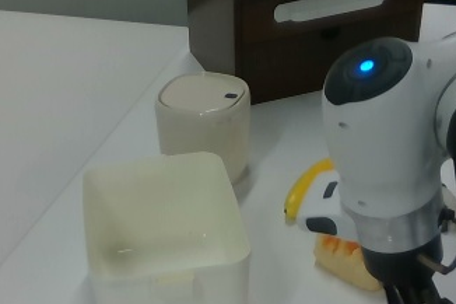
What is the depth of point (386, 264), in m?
0.773
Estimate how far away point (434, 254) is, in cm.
77.4
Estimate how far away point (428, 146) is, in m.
0.682
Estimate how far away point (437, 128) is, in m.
0.692
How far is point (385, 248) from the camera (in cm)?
74.8
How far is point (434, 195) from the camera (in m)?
0.719
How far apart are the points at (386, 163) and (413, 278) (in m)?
0.154
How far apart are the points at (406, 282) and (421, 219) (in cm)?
8.5
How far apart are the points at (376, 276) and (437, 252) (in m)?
0.059
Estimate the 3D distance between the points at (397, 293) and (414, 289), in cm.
2.6
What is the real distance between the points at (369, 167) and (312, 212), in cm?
10.7
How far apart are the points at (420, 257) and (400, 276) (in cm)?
2.7
